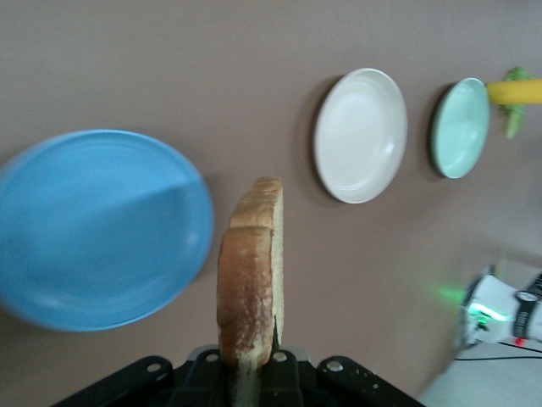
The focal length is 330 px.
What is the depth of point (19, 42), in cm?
26.5
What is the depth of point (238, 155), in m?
0.407
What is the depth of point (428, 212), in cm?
70.9
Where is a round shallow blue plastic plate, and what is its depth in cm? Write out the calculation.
Location: (106, 209)
Opposite edges: (106, 130), (106, 328)
Span in the image = 328 − 130 = 198 px
True span ≈ 20.0 cm
Distance = focal length × true span ÷ span in the image = 330 × 20.0 ÷ 198 = 33.3 cm
